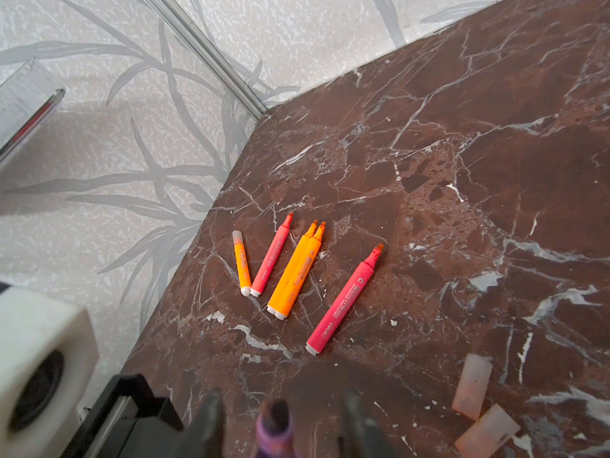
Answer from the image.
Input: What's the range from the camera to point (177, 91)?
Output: About 68.3 cm
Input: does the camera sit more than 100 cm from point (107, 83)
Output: No
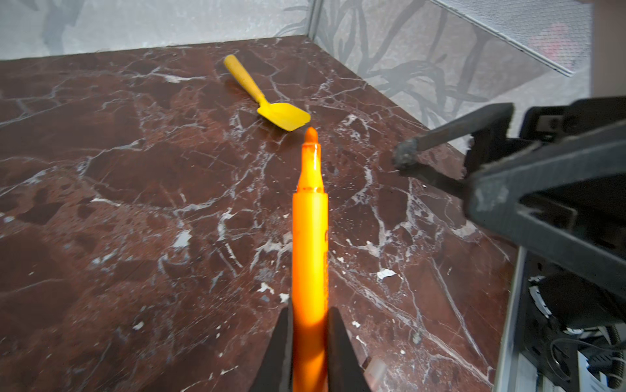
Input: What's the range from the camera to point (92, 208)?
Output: About 22.9 cm
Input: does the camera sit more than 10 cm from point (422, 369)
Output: Yes
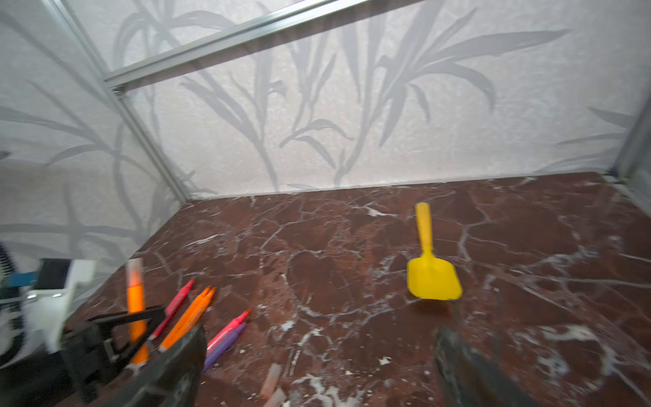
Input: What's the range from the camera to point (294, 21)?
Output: About 45.7 cm
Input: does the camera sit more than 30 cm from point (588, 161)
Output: Yes
